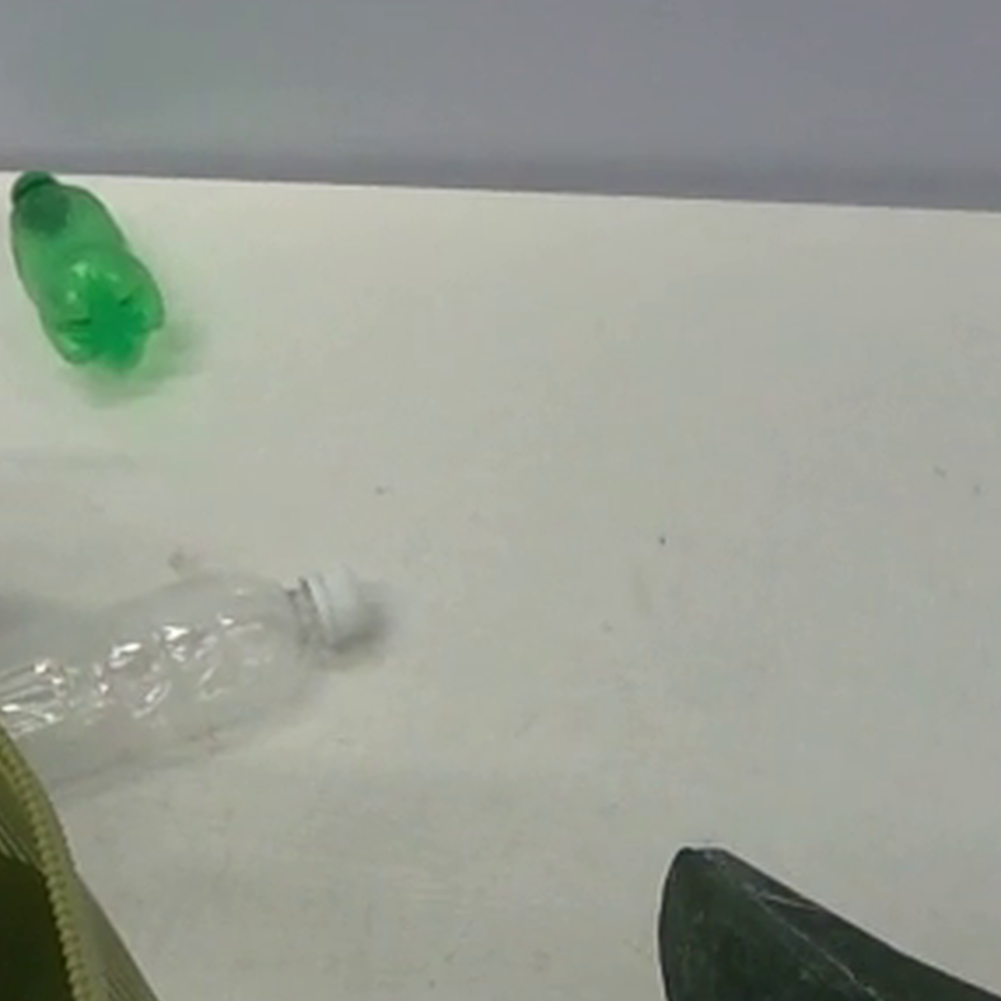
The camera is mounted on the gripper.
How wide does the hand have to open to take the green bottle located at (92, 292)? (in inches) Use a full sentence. The real-world width of the green bottle located at (92, 292) is close to 2 in.
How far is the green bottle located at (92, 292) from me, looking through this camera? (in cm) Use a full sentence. Seen from the camera, the green bottle located at (92, 292) lies at a depth of 67 cm.
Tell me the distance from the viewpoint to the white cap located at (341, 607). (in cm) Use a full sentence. The white cap located at (341, 607) appears at a camera distance of 60 cm.
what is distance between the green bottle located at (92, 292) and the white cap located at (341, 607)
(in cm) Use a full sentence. The distance from the green bottle located at (92, 292) to the white cap located at (341, 607) is 21 cm.
